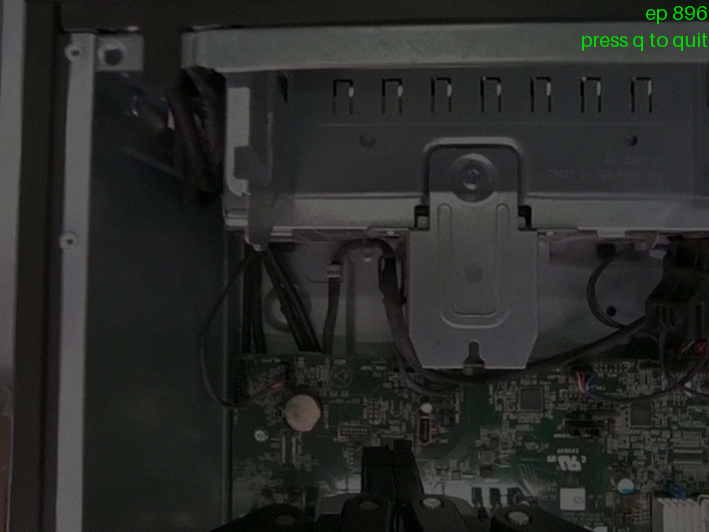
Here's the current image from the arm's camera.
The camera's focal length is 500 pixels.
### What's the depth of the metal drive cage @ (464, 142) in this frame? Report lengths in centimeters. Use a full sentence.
Looking through the camera, the metal drive cage @ (464, 142) is about 19.0 centimetres away.

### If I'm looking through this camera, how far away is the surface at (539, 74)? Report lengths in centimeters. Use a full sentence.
Along the camera's viewing axis, the surface at (539, 74) is 18.8 centimetres out.

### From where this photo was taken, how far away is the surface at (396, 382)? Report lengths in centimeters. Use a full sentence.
Looking through the camera, the surface at (396, 382) is about 27.2 centimetres away.

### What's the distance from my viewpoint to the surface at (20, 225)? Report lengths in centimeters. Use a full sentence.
The distance between the lens and the surface at (20, 225) is 12.9 centimetres.

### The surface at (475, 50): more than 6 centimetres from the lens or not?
Yes

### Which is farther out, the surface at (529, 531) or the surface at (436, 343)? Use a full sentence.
Between the surface at (529, 531) and the surface at (436, 343), the more distant from the lens is the surface at (436, 343).

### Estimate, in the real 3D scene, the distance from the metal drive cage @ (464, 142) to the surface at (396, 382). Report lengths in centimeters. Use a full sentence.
The vector from the metal drive cage @ (464, 142) to the surface at (396, 382) has a length of 13.9 centimetres.

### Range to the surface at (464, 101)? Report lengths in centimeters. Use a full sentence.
Relative to the camera, the surface at (464, 101) sits at a depth of 19.0 centimetres.

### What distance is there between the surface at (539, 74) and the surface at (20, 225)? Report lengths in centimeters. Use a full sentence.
Between the surface at (539, 74) and the surface at (20, 225), the distance is 18.0 centimetres.

